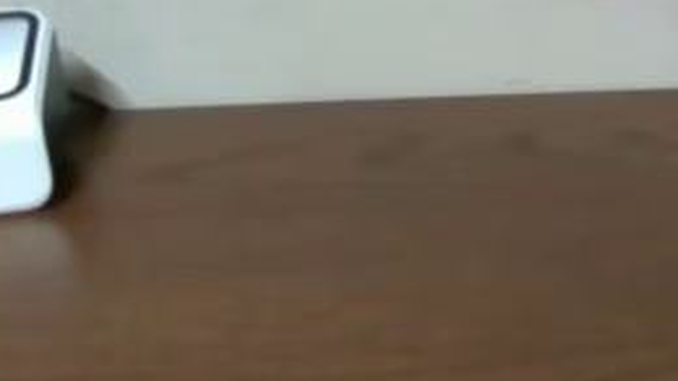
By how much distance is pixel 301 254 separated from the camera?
0.447 m

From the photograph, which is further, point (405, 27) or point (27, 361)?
point (405, 27)

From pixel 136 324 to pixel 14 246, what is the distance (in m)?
0.114

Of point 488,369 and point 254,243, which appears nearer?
point 488,369

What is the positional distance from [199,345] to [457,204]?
174 millimetres

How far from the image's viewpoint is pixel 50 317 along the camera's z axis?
0.412 metres

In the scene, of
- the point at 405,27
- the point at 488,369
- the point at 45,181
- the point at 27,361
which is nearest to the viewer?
the point at 488,369

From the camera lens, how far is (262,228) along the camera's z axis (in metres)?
0.474

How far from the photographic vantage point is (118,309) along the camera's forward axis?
414mm

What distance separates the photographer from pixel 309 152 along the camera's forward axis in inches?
21.79

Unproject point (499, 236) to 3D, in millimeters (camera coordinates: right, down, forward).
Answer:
(86, 25, 450)

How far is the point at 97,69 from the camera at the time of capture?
621mm

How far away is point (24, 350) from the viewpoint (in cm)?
39.0

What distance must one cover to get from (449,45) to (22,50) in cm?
28.1

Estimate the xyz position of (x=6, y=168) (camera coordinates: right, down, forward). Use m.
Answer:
(-0.187, -0.012, 0.488)

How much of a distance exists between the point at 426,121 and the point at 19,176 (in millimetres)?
262

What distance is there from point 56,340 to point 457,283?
193 millimetres

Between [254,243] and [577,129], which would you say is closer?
[254,243]

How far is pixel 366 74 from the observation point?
61.5cm

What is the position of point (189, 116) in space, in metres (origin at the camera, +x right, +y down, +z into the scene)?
(-0.106, -0.052, 0.616)

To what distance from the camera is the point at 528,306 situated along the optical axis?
394mm

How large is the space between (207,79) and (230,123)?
0.147 ft

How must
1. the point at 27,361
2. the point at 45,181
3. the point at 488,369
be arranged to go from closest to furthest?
the point at 488,369, the point at 27,361, the point at 45,181
